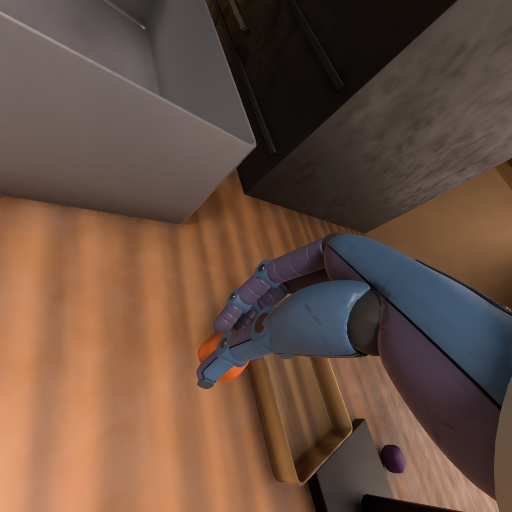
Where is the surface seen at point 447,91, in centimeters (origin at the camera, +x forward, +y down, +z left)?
(36.4, -24.5, -28.5)

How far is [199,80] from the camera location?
1.061ft

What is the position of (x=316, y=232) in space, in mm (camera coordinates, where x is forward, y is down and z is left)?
(614, -59, -152)

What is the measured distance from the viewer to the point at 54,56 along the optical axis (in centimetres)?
13.4

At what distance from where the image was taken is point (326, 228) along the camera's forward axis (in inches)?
26.35

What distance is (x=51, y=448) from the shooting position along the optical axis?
0.167 m

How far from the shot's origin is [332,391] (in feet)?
1.159

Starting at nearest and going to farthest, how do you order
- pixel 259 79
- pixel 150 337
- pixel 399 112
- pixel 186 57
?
pixel 150 337 < pixel 186 57 < pixel 399 112 < pixel 259 79

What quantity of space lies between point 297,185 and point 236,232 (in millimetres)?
174

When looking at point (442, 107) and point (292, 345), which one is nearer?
point (292, 345)

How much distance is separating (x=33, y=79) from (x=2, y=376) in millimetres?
190

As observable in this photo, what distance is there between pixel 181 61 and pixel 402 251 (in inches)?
57.31

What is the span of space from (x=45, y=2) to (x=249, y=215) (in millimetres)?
402

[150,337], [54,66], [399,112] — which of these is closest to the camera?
[54,66]

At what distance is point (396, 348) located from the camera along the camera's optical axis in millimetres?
67

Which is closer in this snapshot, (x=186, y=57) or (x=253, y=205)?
(x=186, y=57)

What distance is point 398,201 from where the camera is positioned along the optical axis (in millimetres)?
699

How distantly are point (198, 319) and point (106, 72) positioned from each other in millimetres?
231

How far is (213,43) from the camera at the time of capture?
1.001ft

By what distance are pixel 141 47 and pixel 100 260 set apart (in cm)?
43.2

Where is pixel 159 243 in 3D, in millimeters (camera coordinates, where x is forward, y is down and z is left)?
(294, -15, 116)

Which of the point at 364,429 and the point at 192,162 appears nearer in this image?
the point at 192,162

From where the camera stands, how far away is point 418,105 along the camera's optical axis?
37.5 cm
